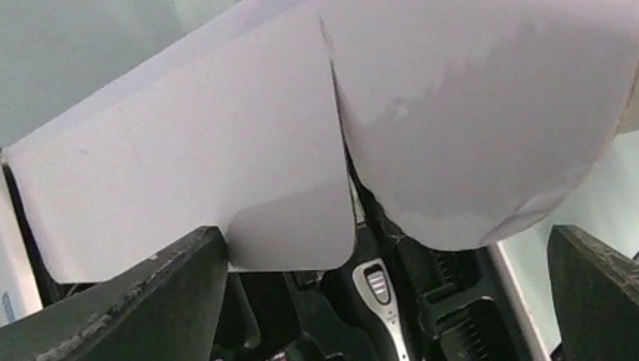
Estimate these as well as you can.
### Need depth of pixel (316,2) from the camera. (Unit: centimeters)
11.8 cm.

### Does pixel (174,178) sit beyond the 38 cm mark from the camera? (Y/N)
N.

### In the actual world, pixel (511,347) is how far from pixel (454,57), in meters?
0.323 m.

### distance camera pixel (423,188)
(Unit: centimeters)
12.0 cm.

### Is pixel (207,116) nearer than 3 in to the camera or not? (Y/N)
N.

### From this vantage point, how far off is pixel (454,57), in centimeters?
10.7 cm.

